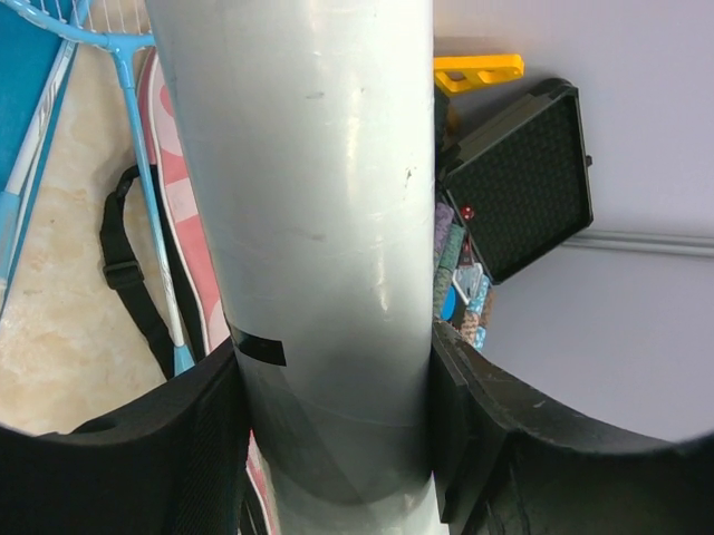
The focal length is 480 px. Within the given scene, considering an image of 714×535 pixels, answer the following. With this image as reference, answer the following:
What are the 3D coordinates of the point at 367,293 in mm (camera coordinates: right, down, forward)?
(2, 5, 91)

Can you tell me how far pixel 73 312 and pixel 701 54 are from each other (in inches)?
26.57

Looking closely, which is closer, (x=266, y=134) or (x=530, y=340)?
(x=266, y=134)

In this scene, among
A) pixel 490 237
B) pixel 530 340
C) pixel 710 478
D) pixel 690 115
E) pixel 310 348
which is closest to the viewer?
pixel 710 478

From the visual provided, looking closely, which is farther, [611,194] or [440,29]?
[611,194]

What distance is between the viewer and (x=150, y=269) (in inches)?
13.57

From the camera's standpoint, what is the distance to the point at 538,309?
35.97 inches

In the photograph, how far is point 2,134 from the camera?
25.2 centimetres

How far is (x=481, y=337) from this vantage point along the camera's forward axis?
0.818m

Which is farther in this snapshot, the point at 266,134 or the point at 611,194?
the point at 611,194

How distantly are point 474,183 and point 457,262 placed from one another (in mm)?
114

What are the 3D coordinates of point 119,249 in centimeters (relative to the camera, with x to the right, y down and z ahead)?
(-16.1, -1.3, 32.1)

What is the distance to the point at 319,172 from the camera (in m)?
0.079

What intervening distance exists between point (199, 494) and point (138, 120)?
28.6 cm

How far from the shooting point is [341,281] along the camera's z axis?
88 mm

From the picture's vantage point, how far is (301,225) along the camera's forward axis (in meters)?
0.083

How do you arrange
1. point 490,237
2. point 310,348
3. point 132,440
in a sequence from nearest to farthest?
point 132,440
point 310,348
point 490,237

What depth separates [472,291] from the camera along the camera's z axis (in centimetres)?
76.3

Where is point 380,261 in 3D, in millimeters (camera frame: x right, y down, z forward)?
(4, -1, 90)

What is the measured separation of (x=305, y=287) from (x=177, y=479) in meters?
0.037

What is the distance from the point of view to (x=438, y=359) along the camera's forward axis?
10.5 cm

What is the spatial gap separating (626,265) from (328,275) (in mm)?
932
